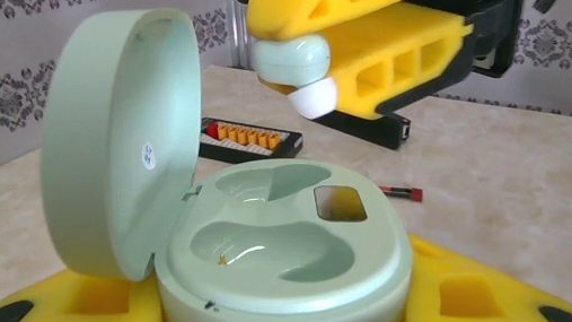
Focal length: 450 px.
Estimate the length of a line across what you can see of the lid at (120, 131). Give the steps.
True span ≈ 3.6 cm
Edges: (114, 276), (126, 11)
Apparent span = sqrt((126 - 114)^2 + (276 - 11)^2) = 265 px
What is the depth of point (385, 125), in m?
0.528
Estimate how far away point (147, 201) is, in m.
0.077
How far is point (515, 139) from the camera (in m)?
0.529
